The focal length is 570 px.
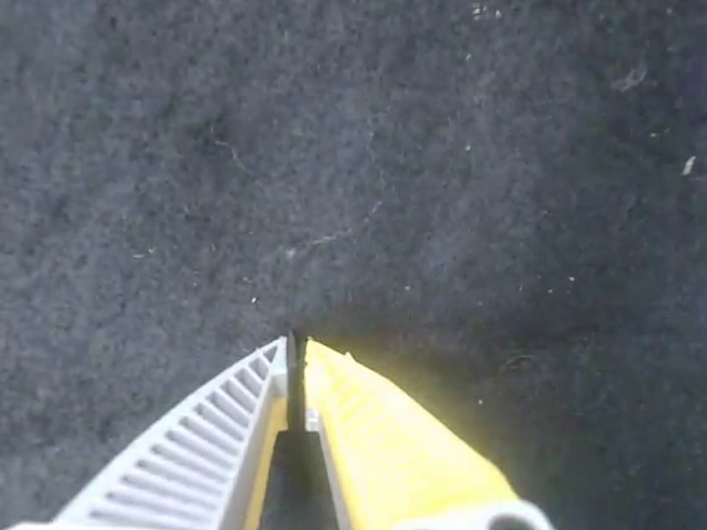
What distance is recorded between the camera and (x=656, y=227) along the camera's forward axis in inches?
5.15

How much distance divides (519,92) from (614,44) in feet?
0.075

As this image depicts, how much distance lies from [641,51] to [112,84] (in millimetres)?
119

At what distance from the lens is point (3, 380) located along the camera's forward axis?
0.435 ft

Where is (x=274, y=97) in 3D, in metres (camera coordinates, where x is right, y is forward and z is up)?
(-0.018, 0.128, 0.038)

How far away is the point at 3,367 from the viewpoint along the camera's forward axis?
132mm

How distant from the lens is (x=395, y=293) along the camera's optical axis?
132mm

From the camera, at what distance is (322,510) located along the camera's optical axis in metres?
0.135

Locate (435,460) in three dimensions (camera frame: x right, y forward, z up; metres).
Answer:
(0.013, 0.088, -0.030)

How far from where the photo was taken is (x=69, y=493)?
0.130 metres

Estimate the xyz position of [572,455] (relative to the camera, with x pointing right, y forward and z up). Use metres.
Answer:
(0.052, 0.134, -0.045)

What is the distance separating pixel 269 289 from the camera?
0.430 ft

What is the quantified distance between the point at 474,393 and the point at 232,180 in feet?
0.247

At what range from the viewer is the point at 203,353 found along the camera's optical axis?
13.2cm

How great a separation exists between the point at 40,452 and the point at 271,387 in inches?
2.48

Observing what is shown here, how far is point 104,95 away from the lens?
12.7cm

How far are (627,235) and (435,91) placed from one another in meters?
0.055

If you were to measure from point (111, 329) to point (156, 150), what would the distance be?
43 millimetres
